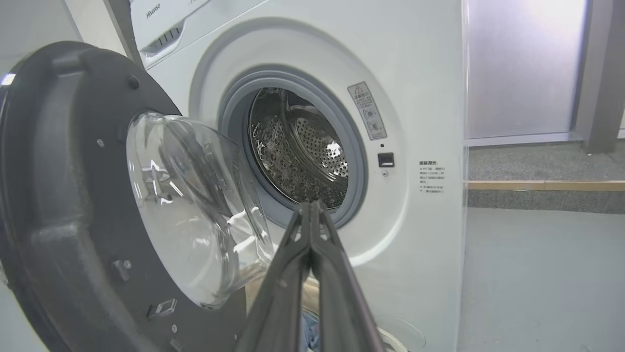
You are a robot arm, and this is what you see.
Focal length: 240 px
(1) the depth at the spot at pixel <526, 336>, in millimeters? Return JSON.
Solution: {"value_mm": 498}
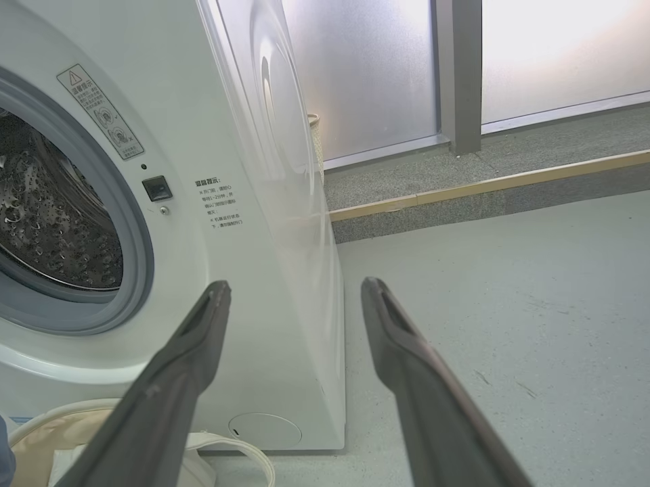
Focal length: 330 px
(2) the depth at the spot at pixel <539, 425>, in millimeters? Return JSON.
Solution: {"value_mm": 519}
